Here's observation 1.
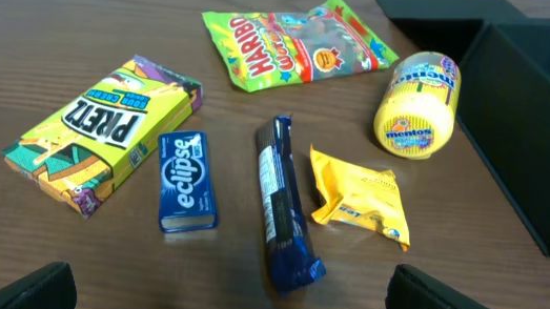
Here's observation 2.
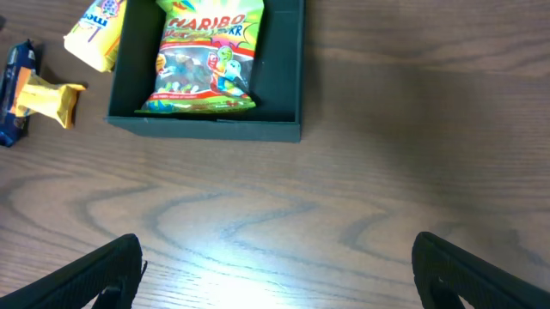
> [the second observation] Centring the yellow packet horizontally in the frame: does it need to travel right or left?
Right
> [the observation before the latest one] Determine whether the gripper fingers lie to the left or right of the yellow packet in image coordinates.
Left
